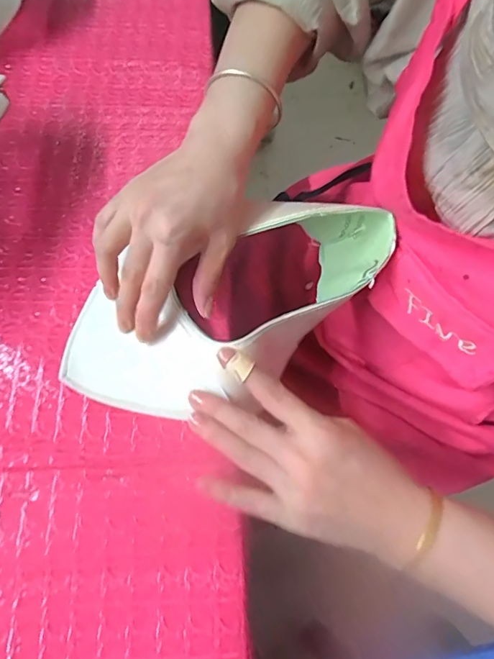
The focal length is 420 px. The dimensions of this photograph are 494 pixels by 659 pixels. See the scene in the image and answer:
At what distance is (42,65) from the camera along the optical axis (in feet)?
1.20

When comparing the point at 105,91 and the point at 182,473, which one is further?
the point at 105,91

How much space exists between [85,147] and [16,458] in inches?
9.85

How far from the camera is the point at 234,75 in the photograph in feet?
0.90

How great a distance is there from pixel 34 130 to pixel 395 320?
339mm

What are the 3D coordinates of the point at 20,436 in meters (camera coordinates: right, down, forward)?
(-0.148, 0.069, 0.271)

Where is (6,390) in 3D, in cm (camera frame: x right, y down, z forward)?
(-16.3, 4.0, 27.9)

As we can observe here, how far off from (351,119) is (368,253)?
121.2 centimetres

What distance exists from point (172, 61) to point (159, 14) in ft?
0.22

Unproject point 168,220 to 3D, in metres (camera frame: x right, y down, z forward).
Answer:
(-0.047, -0.065, 0.245)

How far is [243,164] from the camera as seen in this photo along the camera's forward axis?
0.28m

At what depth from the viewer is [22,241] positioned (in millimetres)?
312

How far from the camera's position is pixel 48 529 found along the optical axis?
0.834 feet

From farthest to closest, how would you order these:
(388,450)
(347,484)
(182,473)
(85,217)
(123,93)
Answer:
(388,450) → (123,93) → (85,217) → (182,473) → (347,484)

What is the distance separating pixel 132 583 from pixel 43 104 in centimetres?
38.2

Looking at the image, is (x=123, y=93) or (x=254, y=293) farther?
(x=254, y=293)

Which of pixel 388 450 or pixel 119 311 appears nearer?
pixel 119 311

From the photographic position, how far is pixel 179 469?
0.27 m

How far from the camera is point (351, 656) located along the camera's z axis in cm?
86.5

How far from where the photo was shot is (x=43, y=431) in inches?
10.75

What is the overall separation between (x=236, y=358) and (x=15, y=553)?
0.570 ft

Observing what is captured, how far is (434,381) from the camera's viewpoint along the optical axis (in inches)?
14.47

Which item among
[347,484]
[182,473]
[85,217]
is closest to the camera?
[347,484]
